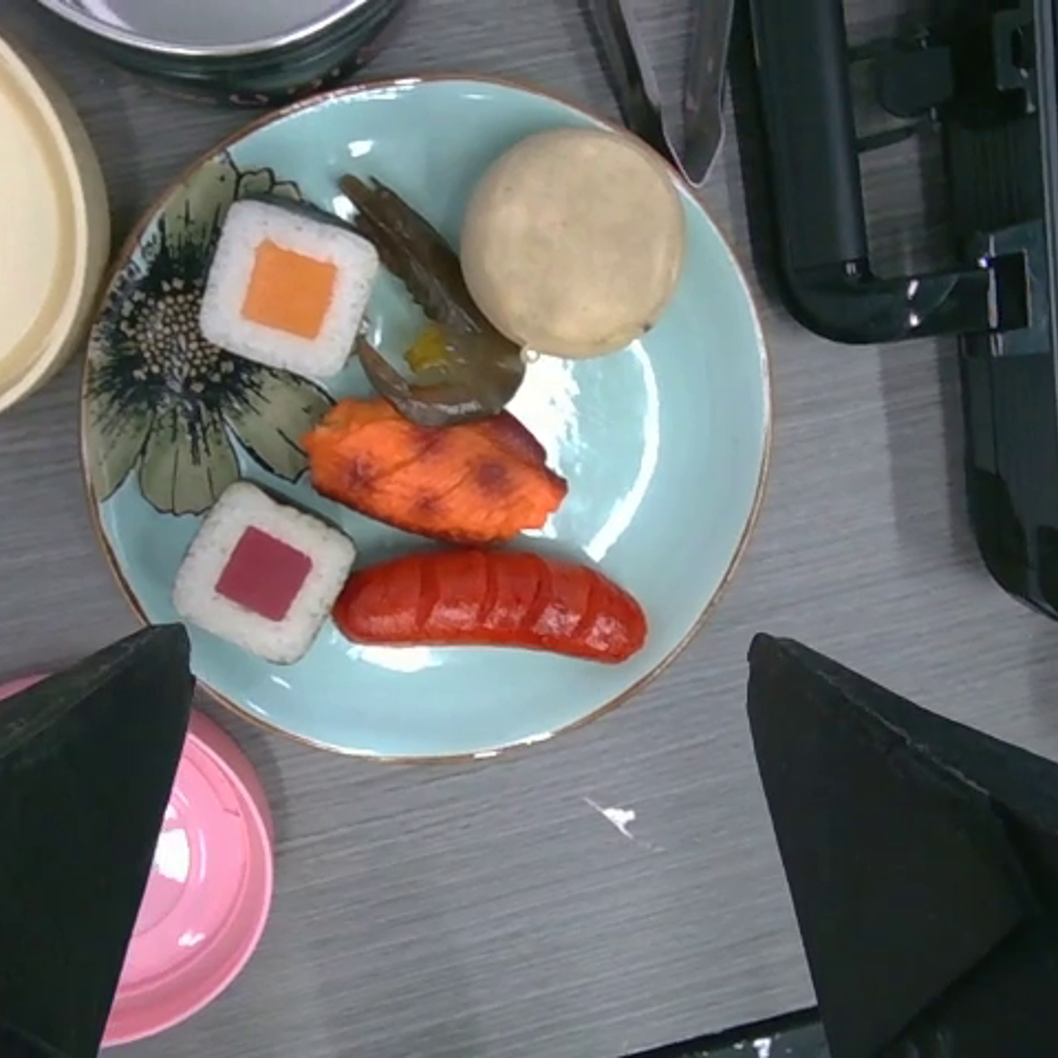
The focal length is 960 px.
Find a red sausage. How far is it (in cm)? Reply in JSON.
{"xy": [490, 600], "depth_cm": 27.3}
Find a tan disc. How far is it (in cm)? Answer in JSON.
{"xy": [571, 239], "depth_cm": 24.2}
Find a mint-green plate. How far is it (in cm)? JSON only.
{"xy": [651, 510], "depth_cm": 29.5}
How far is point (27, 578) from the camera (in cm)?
29.0
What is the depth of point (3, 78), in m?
0.235
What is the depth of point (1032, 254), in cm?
25.4
